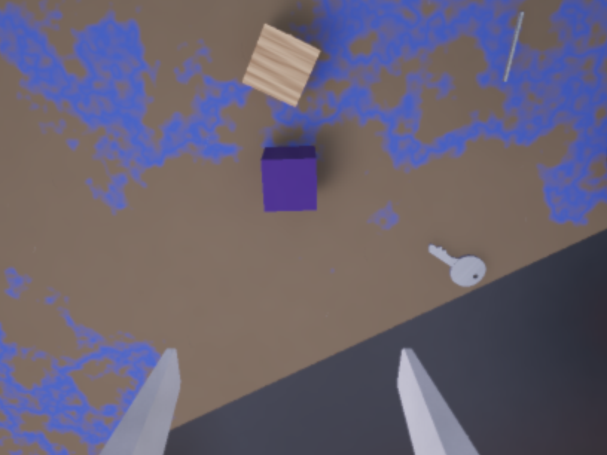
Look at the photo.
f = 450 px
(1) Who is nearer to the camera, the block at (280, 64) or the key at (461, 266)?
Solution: The block
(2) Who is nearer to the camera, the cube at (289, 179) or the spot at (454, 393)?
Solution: The cube at (289, 179)
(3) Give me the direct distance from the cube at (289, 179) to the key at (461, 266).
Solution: 154 mm
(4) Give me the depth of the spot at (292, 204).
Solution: 291 mm
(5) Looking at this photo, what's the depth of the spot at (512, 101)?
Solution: 300 mm
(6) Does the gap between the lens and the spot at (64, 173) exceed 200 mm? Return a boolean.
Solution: True
